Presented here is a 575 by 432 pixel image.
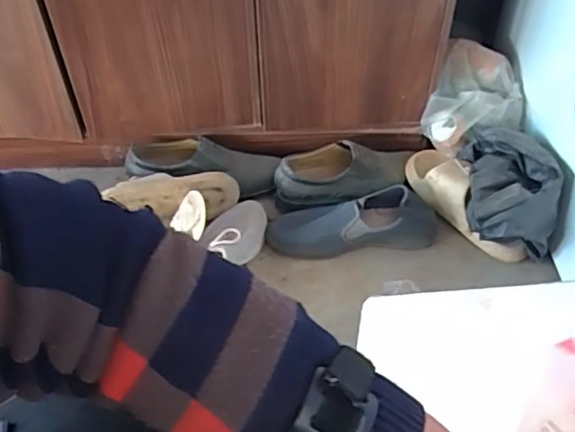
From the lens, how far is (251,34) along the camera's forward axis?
34.60 inches

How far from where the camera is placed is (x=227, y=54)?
900mm

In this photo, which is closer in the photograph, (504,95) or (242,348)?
(242,348)

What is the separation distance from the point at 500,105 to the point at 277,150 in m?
0.375

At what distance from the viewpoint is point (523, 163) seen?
0.851 metres

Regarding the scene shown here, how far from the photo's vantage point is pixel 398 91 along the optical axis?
91.9 cm

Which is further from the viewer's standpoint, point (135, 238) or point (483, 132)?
point (483, 132)

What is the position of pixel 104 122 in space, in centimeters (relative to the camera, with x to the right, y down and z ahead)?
(-30.5, -15.6, 95.1)

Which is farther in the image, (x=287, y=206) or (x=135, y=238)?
(x=287, y=206)

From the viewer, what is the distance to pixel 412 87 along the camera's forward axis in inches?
35.86

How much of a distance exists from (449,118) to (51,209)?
773 mm

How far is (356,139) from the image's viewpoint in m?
0.988

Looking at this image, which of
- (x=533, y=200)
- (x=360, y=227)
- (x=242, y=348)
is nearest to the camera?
(x=242, y=348)

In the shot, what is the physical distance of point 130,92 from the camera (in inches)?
36.46

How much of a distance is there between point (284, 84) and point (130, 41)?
249 mm

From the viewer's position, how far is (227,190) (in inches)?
36.68

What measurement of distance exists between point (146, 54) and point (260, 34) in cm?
18.1

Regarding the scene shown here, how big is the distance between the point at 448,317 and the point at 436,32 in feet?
1.504

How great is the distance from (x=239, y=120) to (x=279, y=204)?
0.162 m

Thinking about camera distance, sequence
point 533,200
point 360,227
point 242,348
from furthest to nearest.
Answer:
point 360,227 > point 533,200 > point 242,348

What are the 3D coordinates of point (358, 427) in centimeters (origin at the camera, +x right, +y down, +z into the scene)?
(3.3, 9.9, 26.7)

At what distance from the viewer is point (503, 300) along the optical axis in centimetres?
58.4

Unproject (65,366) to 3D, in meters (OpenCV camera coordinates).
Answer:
(-0.101, 0.069, 0.260)
